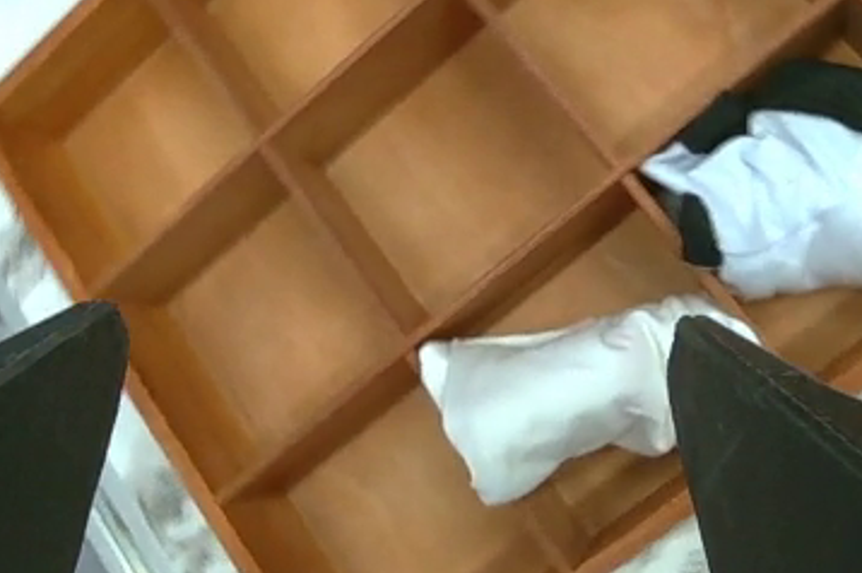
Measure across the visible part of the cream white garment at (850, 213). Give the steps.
True span: about 4.7 cm
Edge pixels: (844, 127), (856, 285)
Span in pixels = sqrt((856 - 844)^2 + (285 - 127)^2) = 158 px
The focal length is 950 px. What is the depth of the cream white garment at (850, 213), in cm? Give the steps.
Depth = focal length * true span / span in pixels = 950 * 4.7 / 158 = 28.3 cm
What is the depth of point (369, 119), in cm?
34.6
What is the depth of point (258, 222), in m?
0.360
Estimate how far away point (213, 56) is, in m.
0.337
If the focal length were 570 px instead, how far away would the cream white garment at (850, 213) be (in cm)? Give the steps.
Depth = focal length * true span / span in pixels = 570 * 4.7 / 158 = 17.0 cm
